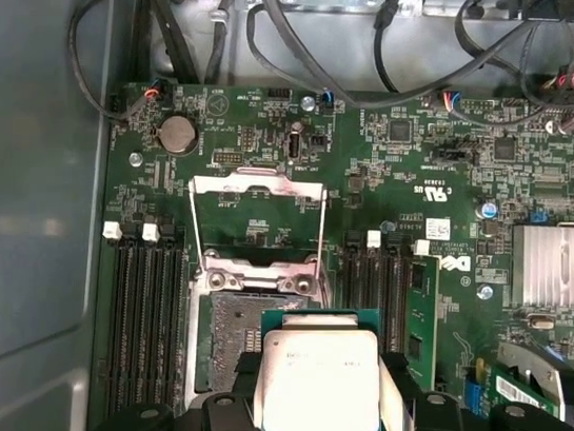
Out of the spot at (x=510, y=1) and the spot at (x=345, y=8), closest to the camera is the spot at (x=510, y=1).
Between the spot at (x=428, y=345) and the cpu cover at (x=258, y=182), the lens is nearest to the spot at (x=428, y=345).
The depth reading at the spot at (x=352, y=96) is 0.214 m.
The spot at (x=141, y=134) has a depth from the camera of 0.235 m.
